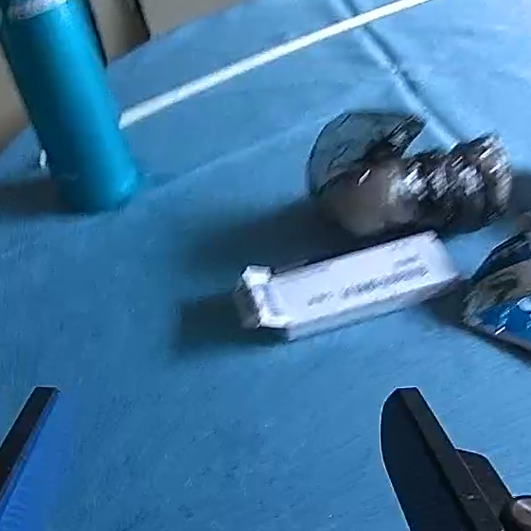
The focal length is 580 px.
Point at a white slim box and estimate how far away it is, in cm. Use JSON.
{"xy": [352, 295], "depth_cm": 30.9}
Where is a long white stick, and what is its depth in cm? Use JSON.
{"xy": [289, 47], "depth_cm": 57.7}
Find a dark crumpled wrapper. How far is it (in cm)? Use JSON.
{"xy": [404, 172], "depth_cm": 31.9}
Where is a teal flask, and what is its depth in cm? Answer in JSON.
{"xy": [54, 63], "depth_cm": 35.3}
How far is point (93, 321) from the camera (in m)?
0.349
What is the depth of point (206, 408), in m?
0.291
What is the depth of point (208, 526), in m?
0.242
